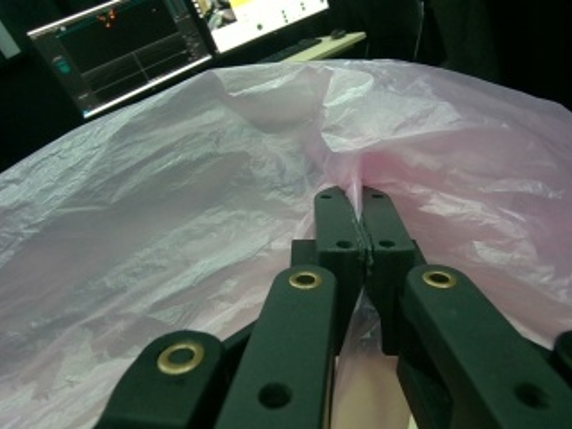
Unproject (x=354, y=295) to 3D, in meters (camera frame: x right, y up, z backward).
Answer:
(0.016, -0.018, -0.087)

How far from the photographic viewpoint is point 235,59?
1.77 m

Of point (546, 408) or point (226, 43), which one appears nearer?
point (546, 408)

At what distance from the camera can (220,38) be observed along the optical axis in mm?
1713

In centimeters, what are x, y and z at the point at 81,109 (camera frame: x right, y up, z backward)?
(-79.3, 40.8, -156.5)

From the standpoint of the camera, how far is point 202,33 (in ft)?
5.54

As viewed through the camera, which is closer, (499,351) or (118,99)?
(499,351)

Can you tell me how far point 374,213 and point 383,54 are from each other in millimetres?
2111

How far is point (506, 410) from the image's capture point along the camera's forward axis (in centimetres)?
4.5

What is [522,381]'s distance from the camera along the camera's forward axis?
4.8cm

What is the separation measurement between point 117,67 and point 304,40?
0.83 m

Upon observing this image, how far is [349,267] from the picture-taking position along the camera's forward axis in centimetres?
8.6

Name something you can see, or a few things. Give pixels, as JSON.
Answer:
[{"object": "pink bag", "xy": [163, 222]}]

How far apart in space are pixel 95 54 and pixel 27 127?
1.275 feet

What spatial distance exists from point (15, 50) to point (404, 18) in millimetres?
1649

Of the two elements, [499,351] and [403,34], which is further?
[403,34]

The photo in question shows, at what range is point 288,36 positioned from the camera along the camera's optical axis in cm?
181.8

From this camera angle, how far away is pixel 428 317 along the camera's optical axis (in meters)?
0.06
